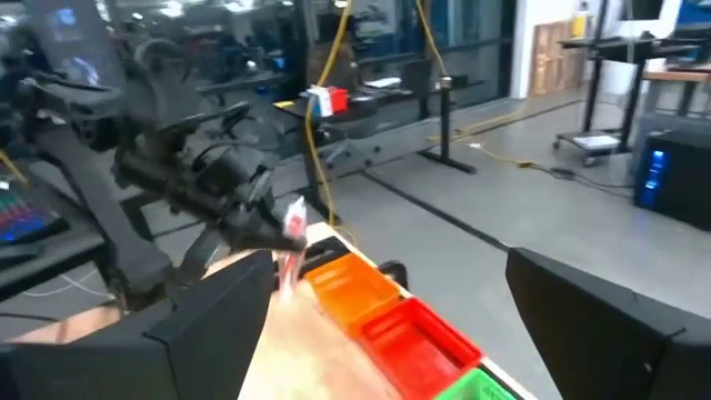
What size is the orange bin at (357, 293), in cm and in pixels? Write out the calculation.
Physical span ≈ 11.5 cm
Edges: (325, 309), (376, 269)
Span in the image = √((376 - 325)² + (309 - 269)²) = 65 px
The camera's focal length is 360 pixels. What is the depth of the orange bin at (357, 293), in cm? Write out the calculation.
Depth = focal length · physical span / span in the image = 360 · 11.5 / 65 = 63.7 cm
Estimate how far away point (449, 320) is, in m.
1.706
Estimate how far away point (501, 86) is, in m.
5.246
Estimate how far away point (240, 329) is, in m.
0.083
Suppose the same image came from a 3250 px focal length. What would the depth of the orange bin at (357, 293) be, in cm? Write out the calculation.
Depth = focal length · physical span / span in the image = 3250 · 11.5 / 65 = 575.0 cm
